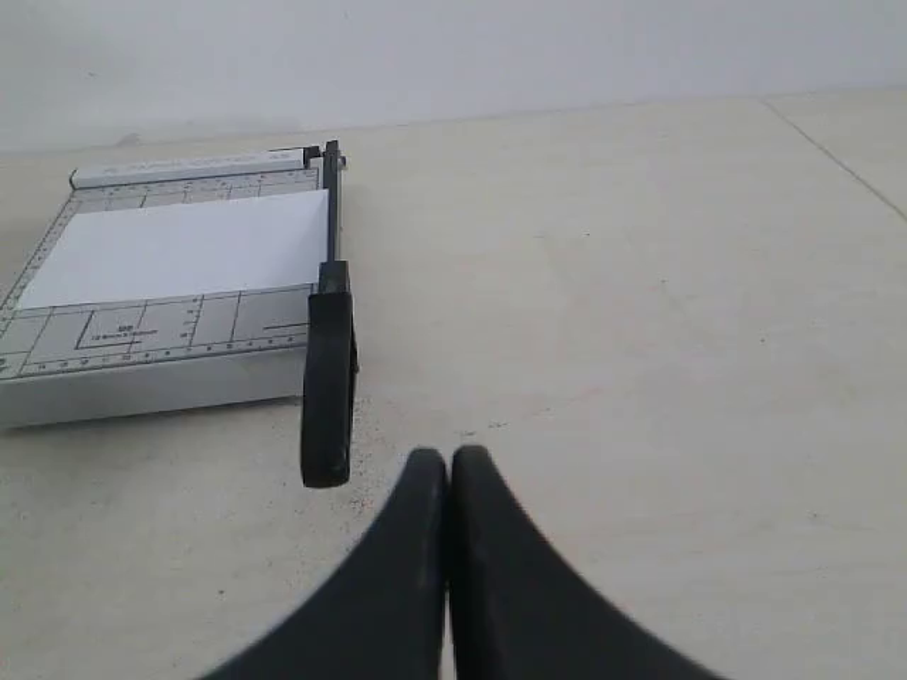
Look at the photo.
Considering the paper near 177,248 and the cutter near 143,333, the object closer to the gripper's fingertips is the cutter.
Vertical direction in the photo, the paper near 177,248 to the blade near 328,354: down.
Relative to the gripper, the blade near 328,354 is on the left.
